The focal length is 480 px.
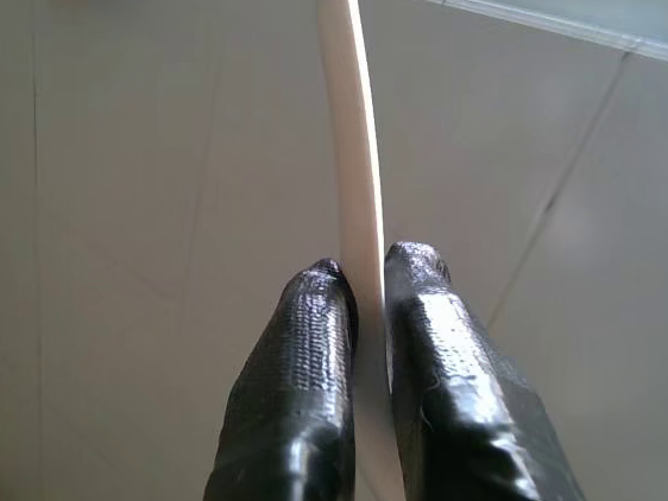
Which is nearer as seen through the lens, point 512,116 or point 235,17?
point 512,116

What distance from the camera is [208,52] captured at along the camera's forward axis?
0.282 metres

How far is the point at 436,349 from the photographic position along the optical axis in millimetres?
64

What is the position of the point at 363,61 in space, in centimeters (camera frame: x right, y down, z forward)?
(0.6, -3.7, 9.3)

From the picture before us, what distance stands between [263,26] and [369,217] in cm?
21.0

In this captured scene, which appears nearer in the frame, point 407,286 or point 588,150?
point 407,286

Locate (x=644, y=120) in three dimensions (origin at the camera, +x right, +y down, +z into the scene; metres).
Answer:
(0.119, -0.050, 0.185)

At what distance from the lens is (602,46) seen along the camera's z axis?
185 millimetres

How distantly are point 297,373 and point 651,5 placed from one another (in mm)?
274

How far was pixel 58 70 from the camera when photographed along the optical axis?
36.3 cm

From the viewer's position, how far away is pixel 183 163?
32.1 cm

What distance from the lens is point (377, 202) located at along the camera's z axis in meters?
0.089

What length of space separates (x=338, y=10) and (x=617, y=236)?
6.45 inches

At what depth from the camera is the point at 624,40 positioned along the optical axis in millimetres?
182

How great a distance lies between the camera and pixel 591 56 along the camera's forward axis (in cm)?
18.8

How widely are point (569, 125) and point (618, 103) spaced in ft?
0.059

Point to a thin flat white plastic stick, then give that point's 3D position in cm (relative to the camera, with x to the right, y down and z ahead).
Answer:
(352, 135), at (0.3, -2.2, 9.0)
